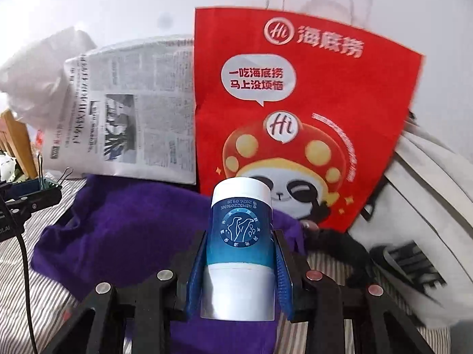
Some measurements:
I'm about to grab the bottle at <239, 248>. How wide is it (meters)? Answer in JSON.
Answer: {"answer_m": 0.033}
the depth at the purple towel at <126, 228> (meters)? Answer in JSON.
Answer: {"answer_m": 0.272}
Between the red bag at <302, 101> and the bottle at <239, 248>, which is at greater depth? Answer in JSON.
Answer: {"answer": "red bag"}
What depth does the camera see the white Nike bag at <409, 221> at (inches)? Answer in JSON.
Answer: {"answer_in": 7.1}
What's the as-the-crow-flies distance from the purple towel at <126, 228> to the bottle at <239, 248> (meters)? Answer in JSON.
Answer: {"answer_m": 0.250}
